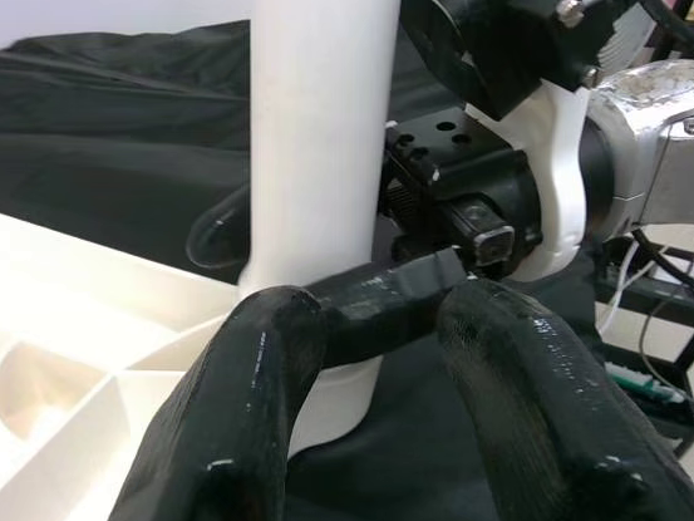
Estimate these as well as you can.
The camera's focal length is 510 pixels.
How do point (137, 98) and point (262, 35) compare, which is closer to the camera?
A) point (137, 98)
B) point (262, 35)
Answer: B
Pick the farther one: point (448, 497) or point (523, 314).
A) point (523, 314)
B) point (448, 497)
Answer: B
point (639, 204) vs point (72, 38), which is further away
A) point (639, 204)
B) point (72, 38)
Answer: B
